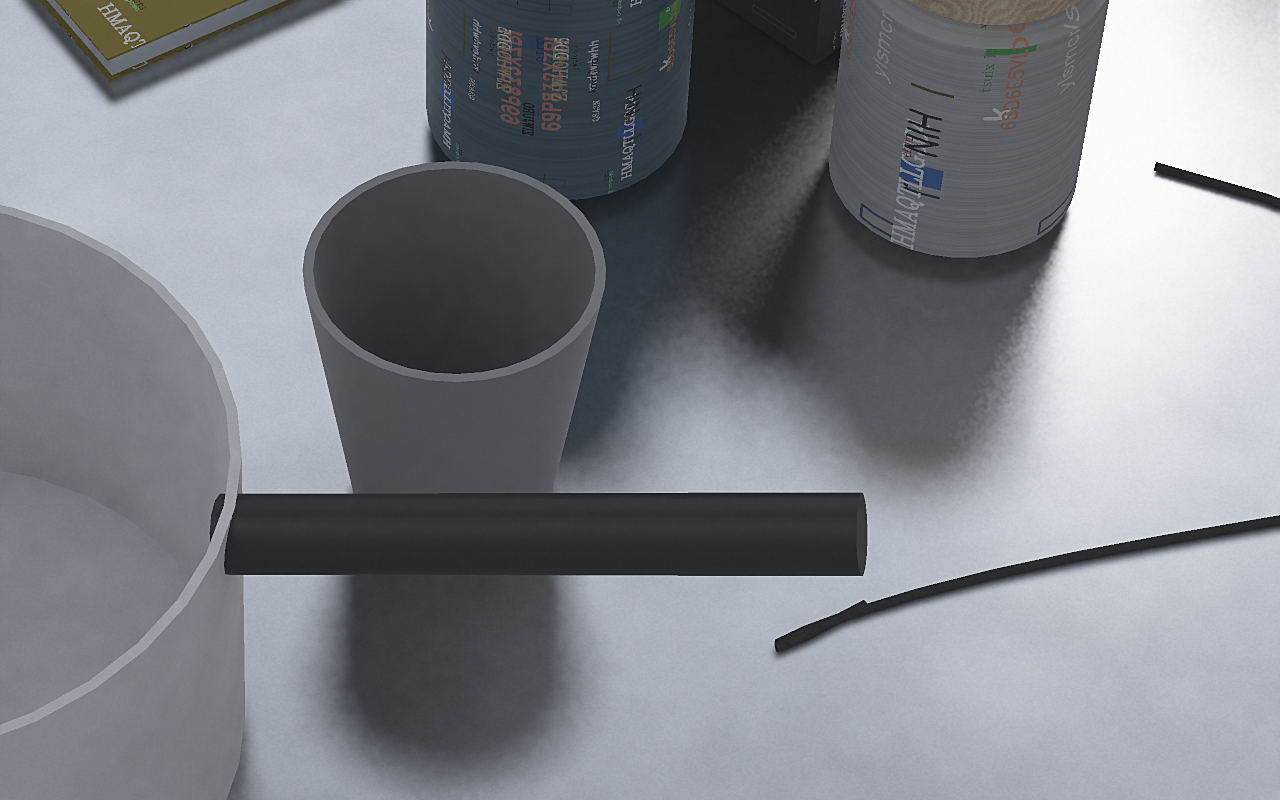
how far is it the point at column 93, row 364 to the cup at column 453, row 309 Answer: Approx. 11.6 cm
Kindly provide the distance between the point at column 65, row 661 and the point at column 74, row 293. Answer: Approx. 10.9 cm
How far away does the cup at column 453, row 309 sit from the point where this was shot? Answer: Approx. 117.9 cm
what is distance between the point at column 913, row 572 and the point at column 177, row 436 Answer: Approx. 22.7 cm
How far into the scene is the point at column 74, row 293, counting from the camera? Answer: Approx. 110.9 cm
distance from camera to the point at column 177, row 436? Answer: Approx. 111.4 cm
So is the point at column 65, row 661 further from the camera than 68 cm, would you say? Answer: Yes
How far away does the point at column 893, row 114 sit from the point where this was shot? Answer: Approx. 121.7 cm
